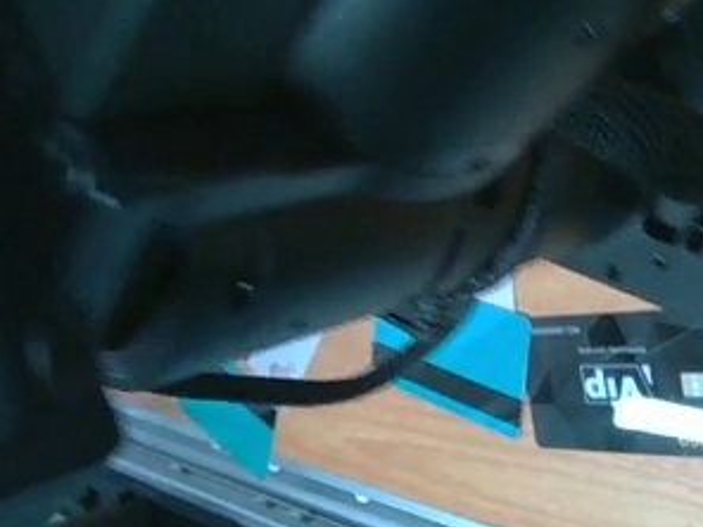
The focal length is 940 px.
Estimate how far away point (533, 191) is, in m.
0.16
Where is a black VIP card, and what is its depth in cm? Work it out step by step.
Location: (623, 383)
Endpoints: (632, 314), (632, 452)
Apparent span = 452 - 314 = 138 px
Actual span ≈ 5.3 cm
Distance = focal length × actual span / apparent span = 940 × 5.3 / 138 = 36.1 cm
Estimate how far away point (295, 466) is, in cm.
48.6
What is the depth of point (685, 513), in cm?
33.9
